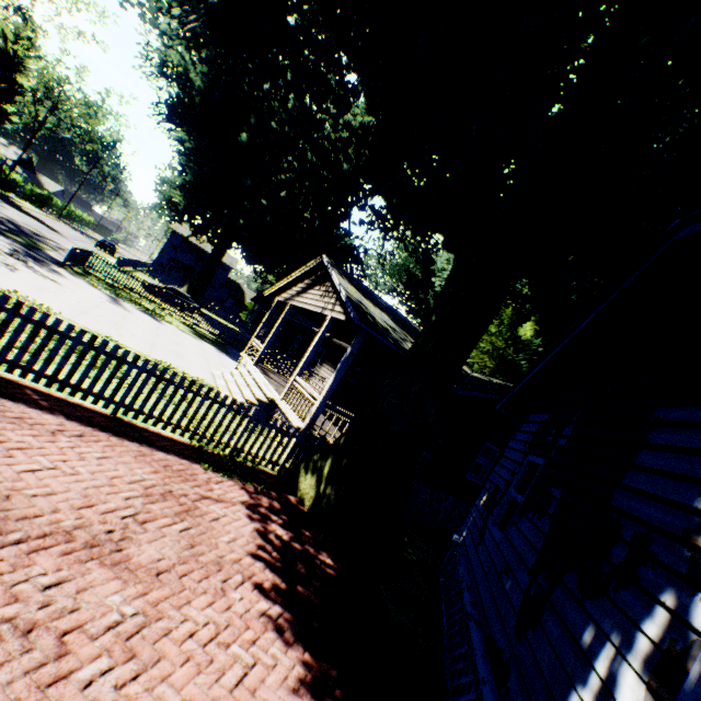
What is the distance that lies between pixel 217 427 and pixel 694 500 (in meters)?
7.66

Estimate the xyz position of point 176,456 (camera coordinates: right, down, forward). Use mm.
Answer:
(-3374, 2054, 6812)

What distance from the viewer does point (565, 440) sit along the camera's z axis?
18.1 feet

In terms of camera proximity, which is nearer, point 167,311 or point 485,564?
point 485,564

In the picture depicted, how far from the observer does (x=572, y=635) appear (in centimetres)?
305

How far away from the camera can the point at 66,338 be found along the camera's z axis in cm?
633

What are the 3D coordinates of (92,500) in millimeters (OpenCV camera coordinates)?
(-3335, 1933, 4531)

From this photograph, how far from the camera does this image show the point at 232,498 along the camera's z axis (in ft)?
21.3

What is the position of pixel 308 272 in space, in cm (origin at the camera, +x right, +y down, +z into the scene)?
(-191, -354, 1586)

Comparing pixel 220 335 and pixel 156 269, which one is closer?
pixel 220 335

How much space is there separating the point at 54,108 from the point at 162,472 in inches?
1865

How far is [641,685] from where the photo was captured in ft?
7.33

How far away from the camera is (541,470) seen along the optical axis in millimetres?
5785

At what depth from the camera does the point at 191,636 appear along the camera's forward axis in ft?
11.7

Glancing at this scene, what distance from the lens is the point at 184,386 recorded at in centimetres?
740

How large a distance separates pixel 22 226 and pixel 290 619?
33.3 metres

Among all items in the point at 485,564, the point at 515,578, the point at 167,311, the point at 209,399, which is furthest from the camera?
the point at 167,311

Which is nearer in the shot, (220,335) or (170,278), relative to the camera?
(220,335)

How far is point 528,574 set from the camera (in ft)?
14.2

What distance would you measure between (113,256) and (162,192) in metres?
12.4

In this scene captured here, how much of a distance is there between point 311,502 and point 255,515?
1.67 metres

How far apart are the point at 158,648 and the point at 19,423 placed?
156 inches

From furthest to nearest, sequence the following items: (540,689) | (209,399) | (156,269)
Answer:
(156,269), (209,399), (540,689)
